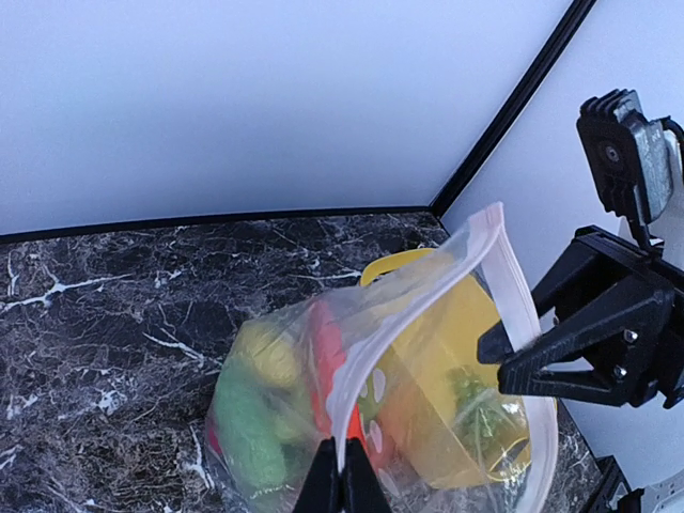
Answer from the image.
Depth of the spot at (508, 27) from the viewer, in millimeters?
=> about 517 mm
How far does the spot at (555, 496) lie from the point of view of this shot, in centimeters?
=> about 44 cm
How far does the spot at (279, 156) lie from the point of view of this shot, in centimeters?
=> about 55 cm
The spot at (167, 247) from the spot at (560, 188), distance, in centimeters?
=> about 73 cm
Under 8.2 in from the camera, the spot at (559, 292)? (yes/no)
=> yes
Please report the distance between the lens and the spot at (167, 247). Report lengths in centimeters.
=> about 48 cm
